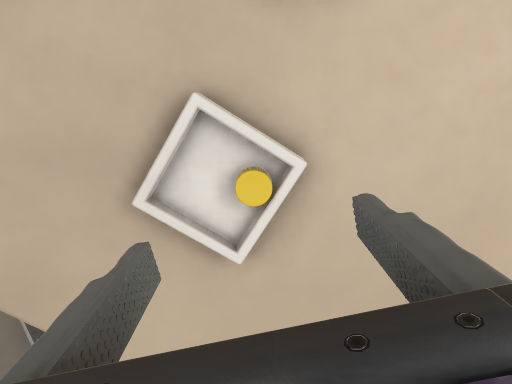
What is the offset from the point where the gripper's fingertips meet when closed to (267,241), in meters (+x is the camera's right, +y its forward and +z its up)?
(0.012, 0.140, -0.022)

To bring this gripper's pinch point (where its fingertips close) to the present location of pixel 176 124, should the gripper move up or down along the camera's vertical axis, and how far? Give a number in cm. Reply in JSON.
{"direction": "up", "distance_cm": 8.0}

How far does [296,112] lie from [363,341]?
0.823 ft

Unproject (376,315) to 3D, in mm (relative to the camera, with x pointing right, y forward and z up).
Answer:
(25, 69, -25)

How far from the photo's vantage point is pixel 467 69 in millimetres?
287

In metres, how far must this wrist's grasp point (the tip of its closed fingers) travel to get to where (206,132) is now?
0.137

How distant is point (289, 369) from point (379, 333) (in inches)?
0.73

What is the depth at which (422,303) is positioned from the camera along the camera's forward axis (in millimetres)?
69

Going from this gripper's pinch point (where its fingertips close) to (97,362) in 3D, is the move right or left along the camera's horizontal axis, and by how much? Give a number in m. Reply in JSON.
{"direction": "left", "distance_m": 0.053}

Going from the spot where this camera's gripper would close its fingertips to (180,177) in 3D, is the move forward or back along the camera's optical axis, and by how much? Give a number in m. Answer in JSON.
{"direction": "forward", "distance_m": 0.115}

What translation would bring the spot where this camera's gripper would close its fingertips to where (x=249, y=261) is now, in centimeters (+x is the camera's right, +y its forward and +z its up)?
(-0.5, 14.5, -4.2)

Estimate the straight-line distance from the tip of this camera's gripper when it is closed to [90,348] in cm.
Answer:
9.3

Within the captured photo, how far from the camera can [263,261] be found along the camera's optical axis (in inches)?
12.96

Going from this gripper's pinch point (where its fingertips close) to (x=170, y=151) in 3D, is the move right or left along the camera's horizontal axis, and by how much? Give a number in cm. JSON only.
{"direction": "left", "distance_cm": 6.9}

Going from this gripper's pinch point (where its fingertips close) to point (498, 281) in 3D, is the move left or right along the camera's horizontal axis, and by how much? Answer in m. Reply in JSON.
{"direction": "right", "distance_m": 0.063}

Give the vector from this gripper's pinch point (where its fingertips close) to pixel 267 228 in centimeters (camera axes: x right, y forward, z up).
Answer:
(1.2, 13.7, -0.9)

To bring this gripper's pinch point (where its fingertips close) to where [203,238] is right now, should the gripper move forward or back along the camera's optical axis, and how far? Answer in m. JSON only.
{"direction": "forward", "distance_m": 0.113}

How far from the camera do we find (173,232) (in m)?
0.320

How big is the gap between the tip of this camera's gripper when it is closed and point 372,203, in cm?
6.4

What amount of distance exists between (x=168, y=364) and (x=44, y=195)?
29.9 centimetres
